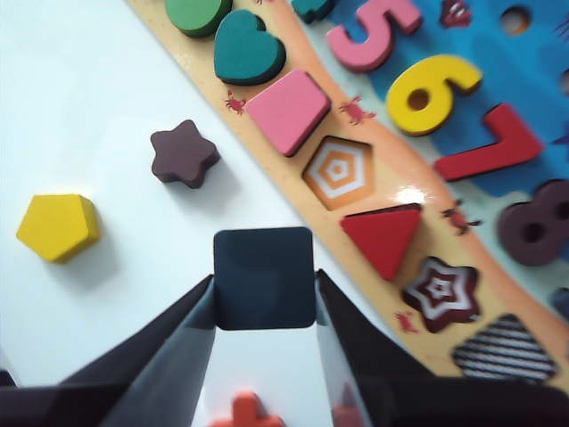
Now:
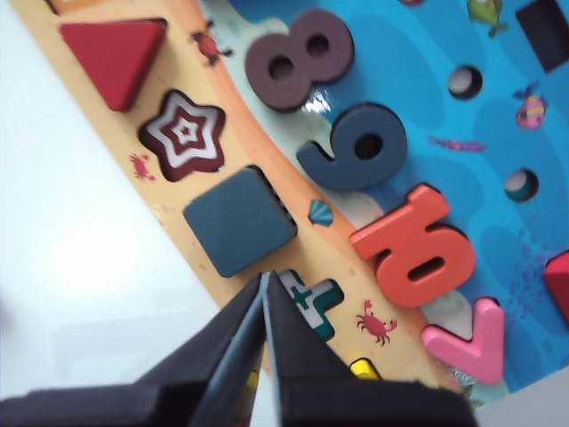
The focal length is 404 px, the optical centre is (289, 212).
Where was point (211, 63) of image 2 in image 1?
[462, 233]
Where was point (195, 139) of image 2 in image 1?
[449, 294]
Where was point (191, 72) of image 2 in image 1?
[444, 241]
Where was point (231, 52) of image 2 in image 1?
[479, 222]
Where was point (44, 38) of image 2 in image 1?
[319, 227]
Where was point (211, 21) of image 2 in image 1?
[460, 200]
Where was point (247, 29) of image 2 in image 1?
[493, 202]
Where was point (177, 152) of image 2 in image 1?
[432, 306]
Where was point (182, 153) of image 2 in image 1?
[437, 306]
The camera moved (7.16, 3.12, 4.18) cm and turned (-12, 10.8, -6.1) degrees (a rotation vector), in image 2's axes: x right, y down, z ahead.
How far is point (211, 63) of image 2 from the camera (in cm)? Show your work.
Match in image 1: (462, 233)
Lens distortion: small
Without the rotation = (462, 233) rotated by (12, -10.8, 6.1) degrees = (380, 163)
Shift in x = 380 - 211 = 169 px
Pixels from centre = 380 - 289 = 91 px
Depth = (focal length · move right - pixels from centre · move ahead) / shift = (404 · 7.16 - 91 · 4.18) / 169 = (2892.64 - 380.38) / 169 = 2512.26 / 169 = 14.9 cm
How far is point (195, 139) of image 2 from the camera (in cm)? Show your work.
Match in image 1: (449, 294)
Lens distortion: small
Without the rotation = (449, 294) rotated by (12, -10.8, 6.1) degrees = (359, 218)
Shift in x = 359 - 195 = 164 px
Pixels from centre = 359 - 289 = 70 px
Depth = (focal length · move right - pixels from centre · move ahead) / shift = (404 · 7.16 - 70 · 4.18) / 164 = (2892.64 - 292.6) / 164 = 2600.04 / 164 = 15.9 cm
